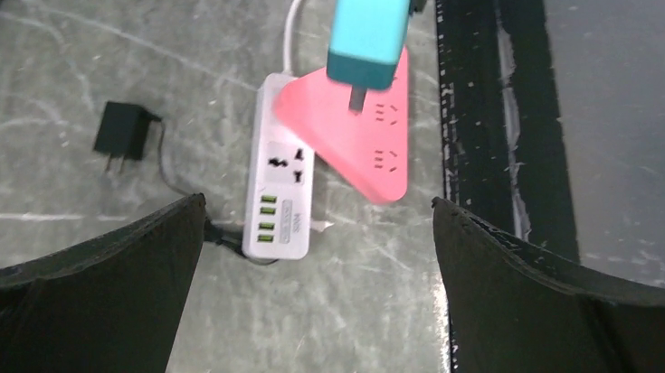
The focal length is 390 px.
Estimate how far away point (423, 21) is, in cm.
40.9
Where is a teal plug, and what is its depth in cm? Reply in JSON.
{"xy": [370, 23], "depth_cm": 13.8}
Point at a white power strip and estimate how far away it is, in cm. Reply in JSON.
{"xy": [280, 190], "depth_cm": 32.4}
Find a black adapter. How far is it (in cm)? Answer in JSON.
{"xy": [125, 122], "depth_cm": 35.0}
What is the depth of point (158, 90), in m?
0.386
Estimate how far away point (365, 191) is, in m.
0.341
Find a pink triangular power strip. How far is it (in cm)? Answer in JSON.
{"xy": [357, 142], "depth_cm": 32.8}
